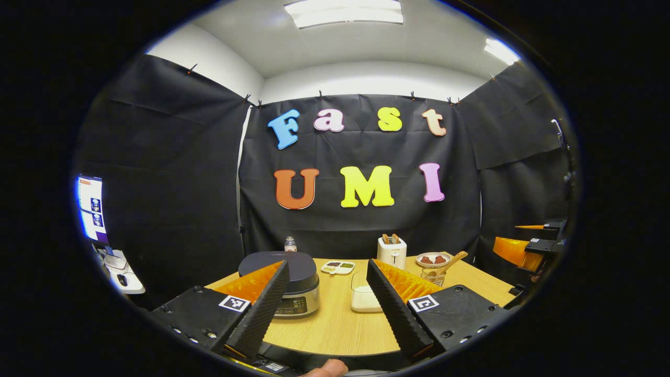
Seen from the camera, pixel [253, 113] lies at a depth of 117.4 cm.
From the look of it, pixel [275, 201] is 106.3 cm from the camera.
Ranking pixel [231, 261] and pixel [364, 308] by depth, the farther comes out as pixel [231, 261].
Pixel [460, 102] lies at roughly 92.4 cm from the camera.
From the viewpoint of this photo, pixel [446, 280] is 45.3 cm away.
From where the picture was taken, pixel [462, 255] is about 36.2 cm away.
